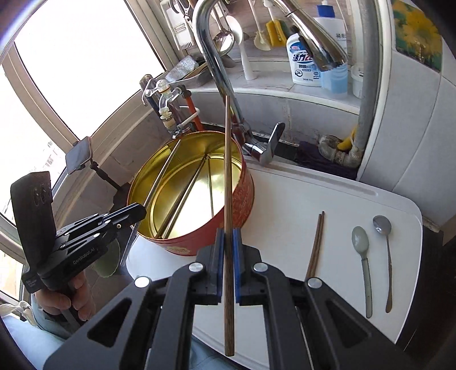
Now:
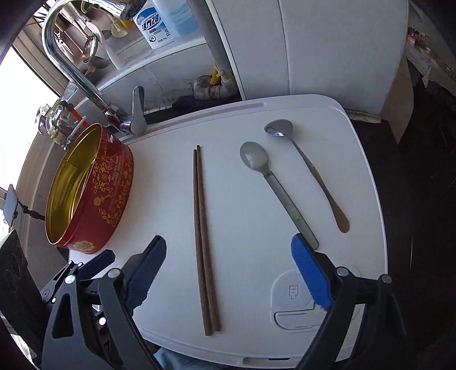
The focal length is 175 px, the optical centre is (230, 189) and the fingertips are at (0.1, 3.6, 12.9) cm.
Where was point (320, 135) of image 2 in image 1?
[402, 240]
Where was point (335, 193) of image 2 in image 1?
[394, 286]
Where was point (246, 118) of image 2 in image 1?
[361, 202]
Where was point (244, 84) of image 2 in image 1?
[367, 167]
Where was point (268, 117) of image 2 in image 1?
[376, 210]
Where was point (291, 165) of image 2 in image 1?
[379, 257]
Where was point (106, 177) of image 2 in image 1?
[238, 204]
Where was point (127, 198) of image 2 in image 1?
[241, 226]
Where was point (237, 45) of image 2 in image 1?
[383, 137]
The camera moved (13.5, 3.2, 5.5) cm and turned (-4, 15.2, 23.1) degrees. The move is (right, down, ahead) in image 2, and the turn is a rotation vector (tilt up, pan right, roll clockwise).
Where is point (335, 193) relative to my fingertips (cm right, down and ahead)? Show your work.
Match in image 1: (394, 286)
Lens distortion: too large to triangulate
Estimated depth ≈ 17.4 cm
Right of the camera ≈ 12.1 cm
Down from the camera ≈ 0.5 cm
Offset = (right, down, depth) − fingertips = (12.1, 0.5, 17.4) − (0.1, 3.6, 12.9) = (12.0, -3.1, 4.5) cm
Would closing now pinch that exact spot? no
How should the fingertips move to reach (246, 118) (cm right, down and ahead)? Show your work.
Match in image 1: (361, 202)
Lens distortion: too large to triangulate
Estimated depth ≈ 25.6 cm
Right of the camera ≈ 2.6 cm
Down from the camera ≈ -11.1 cm
Offset = (right, down, depth) − fingertips = (2.6, -11.1, 25.6) − (0.1, 3.6, 12.9) = (2.5, -14.7, 12.7) cm
Would closing now pinch that exact spot? no
